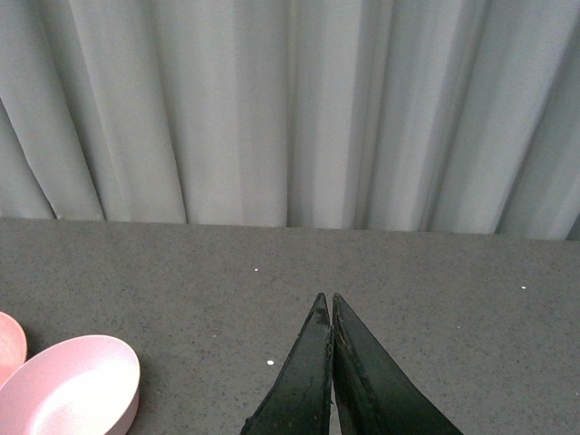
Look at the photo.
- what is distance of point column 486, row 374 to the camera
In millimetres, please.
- 387mm
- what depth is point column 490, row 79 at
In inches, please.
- 20.4in
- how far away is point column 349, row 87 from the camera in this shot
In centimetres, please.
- 49.7cm
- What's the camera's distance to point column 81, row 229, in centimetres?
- 61.7cm
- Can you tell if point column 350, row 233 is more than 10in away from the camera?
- Yep
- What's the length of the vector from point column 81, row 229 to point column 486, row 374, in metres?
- 0.635m
